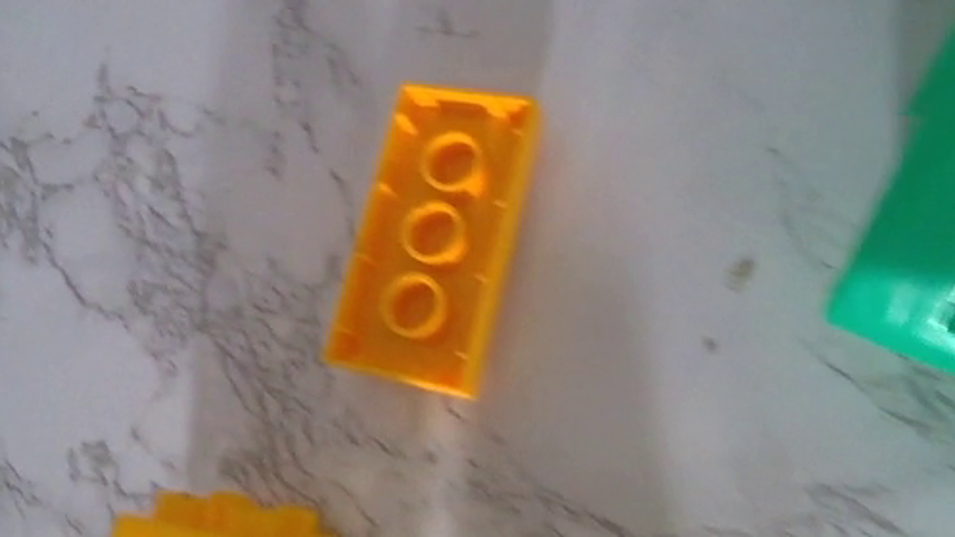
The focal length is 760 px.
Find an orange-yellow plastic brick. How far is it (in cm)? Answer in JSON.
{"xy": [436, 238], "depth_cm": 15.9}
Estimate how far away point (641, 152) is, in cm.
16.3
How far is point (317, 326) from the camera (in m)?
0.17
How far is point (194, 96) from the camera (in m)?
0.19
